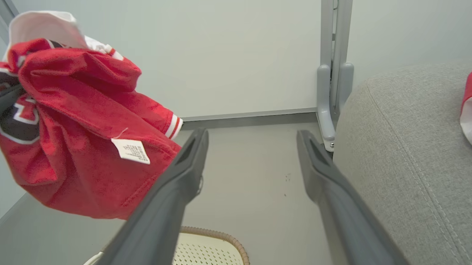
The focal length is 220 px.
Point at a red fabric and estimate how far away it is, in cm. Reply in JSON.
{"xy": [69, 168], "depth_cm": 19.3}
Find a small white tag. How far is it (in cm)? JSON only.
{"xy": [129, 147], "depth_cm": 20.0}
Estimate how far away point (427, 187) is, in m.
0.226
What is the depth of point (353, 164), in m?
0.360
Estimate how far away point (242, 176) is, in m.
0.697
